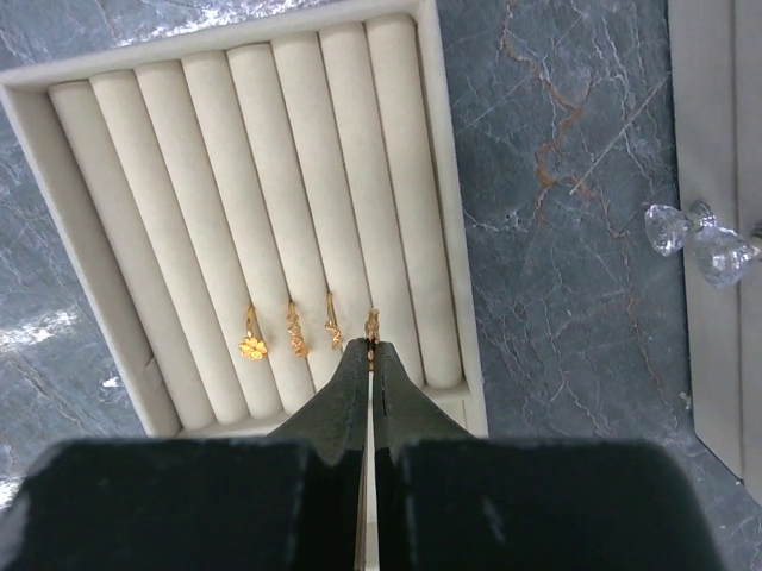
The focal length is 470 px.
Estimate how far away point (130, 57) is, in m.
0.147
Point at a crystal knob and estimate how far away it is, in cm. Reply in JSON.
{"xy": [670, 226], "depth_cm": 16.3}
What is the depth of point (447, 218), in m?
0.165
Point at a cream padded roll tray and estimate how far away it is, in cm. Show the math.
Pixel: (263, 163)
Opposite edges: (73, 260), (461, 211)
Size in pixels = √((461 − 73)² + (260 − 211)²) = 391 px
Real size ≈ 13.3 cm
Distance = focal length × real size / size in pixels = 470 × 13.3 / 391 = 16.0 cm
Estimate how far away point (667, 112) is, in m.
0.172
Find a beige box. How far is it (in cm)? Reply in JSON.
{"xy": [25, 86], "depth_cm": 14.3}
